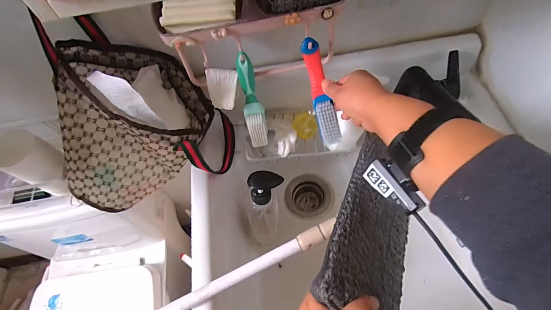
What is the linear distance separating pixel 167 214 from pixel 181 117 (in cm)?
48.2

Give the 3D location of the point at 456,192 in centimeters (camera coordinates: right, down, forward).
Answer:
(14.2, 2.9, 23.2)

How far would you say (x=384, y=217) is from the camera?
0.38 m

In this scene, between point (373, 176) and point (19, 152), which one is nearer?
point (373, 176)

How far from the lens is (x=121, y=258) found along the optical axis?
2.852ft

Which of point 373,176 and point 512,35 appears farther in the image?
point 512,35

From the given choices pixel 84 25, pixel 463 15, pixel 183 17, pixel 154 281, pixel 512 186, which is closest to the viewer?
pixel 512 186

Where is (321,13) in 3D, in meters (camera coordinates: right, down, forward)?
(0.058, -0.181, 0.377)

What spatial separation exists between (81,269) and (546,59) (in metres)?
1.25

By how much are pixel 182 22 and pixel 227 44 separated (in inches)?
2.83

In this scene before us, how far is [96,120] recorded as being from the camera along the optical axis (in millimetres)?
449

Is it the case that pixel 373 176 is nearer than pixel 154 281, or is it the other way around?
pixel 373 176

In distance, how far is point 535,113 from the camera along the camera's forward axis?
46.7 centimetres

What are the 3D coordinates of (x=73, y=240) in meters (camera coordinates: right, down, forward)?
(-0.501, 0.212, 0.729)

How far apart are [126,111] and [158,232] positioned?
0.56 m

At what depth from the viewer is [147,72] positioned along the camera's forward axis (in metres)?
0.48

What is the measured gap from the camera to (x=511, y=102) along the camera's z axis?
50.9 centimetres

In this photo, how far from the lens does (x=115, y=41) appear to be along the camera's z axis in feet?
1.54

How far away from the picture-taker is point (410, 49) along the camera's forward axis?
0.56 meters

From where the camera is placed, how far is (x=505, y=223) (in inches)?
7.89

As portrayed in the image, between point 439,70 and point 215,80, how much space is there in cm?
40.9

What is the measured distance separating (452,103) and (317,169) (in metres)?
0.37

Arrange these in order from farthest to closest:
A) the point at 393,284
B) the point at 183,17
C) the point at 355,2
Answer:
the point at 355,2 > the point at 183,17 > the point at 393,284
